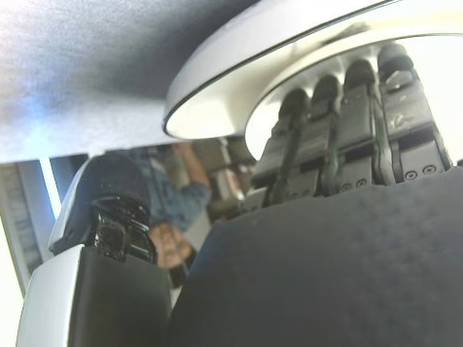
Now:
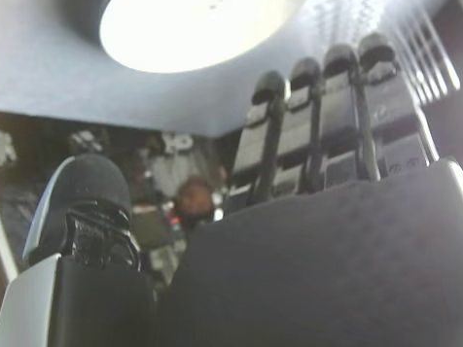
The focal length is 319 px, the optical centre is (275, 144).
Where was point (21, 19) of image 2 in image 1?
[82, 113]
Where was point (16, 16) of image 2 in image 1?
[73, 112]
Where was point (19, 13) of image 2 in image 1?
[76, 109]
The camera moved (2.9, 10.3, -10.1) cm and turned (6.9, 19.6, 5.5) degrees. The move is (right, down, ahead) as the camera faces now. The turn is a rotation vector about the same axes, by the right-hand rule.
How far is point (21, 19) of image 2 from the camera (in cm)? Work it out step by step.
In image 1: (82, 113)
Lens distortion: small
With the camera's turn undone = (82, 113) rotated by (-6.9, -19.6, -5.5) degrees = (-116, 179)
Shift in y = 179 − 19 = 160 px
Pixels from centre = 179 − 144 = 35 px
Depth = (focal length × move down − pixels from centre × move ahead) / shift = (319 × 10.3 − 35 × (-10.1)) / 160 = (3285.7 − (-353.5)) / 160 = 3639.2 / 160 = 22.7 cm
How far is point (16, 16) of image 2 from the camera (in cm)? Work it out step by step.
In image 1: (73, 112)
Lens distortion: small
With the camera's turn undone = (73, 112) rotated by (-6.9, -19.6, -5.5) degrees = (-133, 179)
Shift in y = 179 − 16 = 163 px
Pixels from centre = 179 − 144 = 35 px
Depth = (focal length × move down − pixels from centre × move ahead) / shift = (319 × 10.3 − 35 × (-10.1)) / 163 = (3285.7 − (-353.5)) / 163 = 3639.2 / 163 = 22.3 cm
